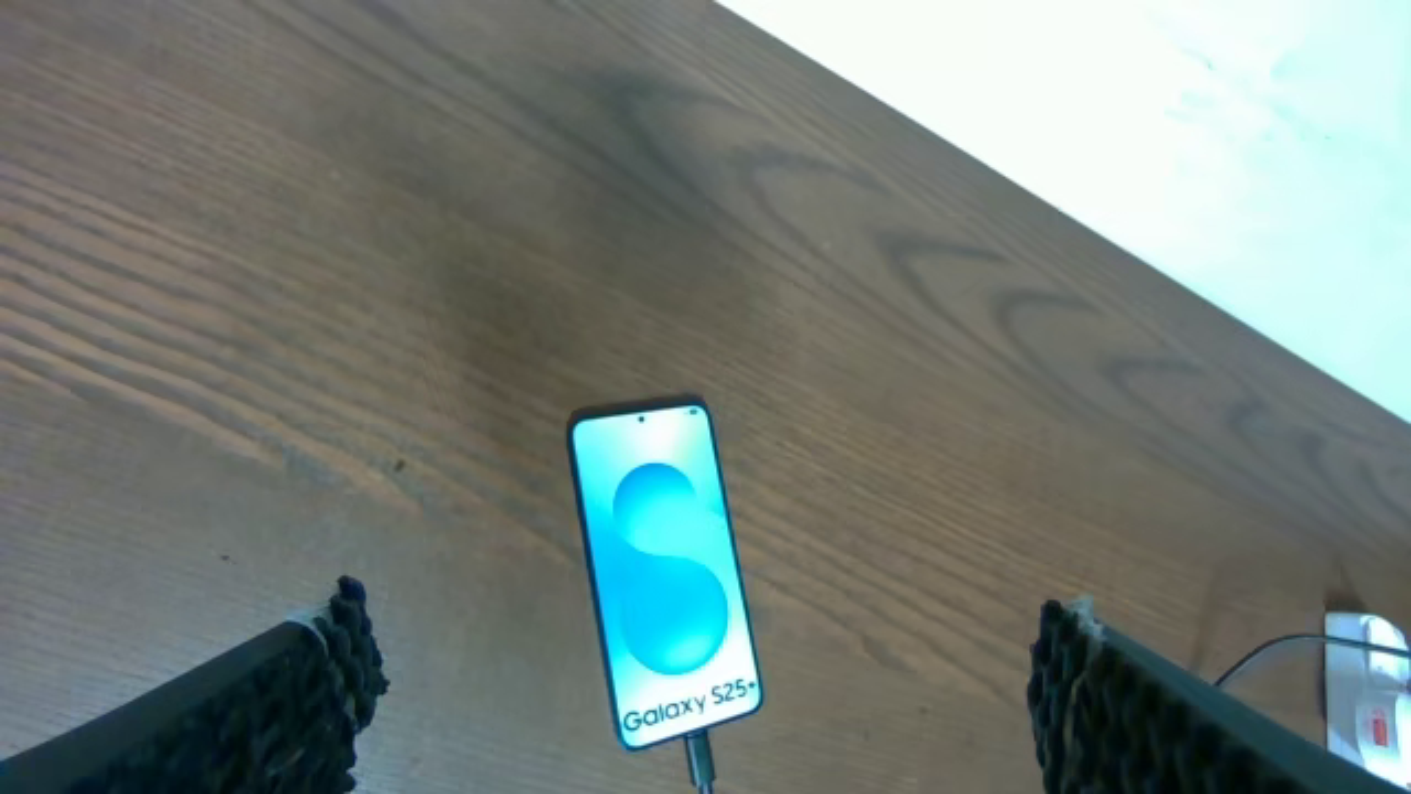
Query: Estimate how far from the lens the phone is. In centimetres, please.
Result: The phone sits about 35.5cm away.
Query: Any idea how wide the phone is in centimetres?
Result: I'd put it at 7.4cm.
Query: From the image, estimate how long the phone really is. In centimetres, please.
Result: That's around 16.0cm.
